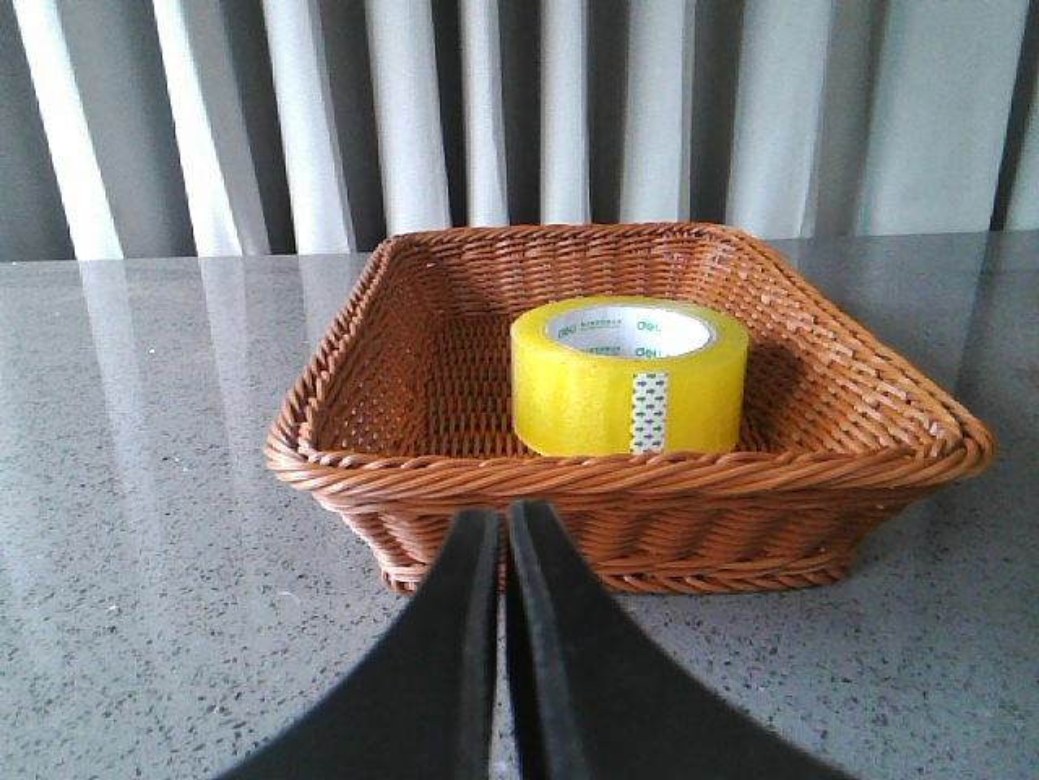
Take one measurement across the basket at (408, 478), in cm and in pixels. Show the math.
Actual span ≈ 24.1 cm
Opposite edges: (283, 407), (960, 407)
Apparent span = 960 − 283 = 677 px
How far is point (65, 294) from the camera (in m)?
0.663
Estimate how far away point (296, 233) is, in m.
0.785
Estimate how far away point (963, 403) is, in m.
0.437
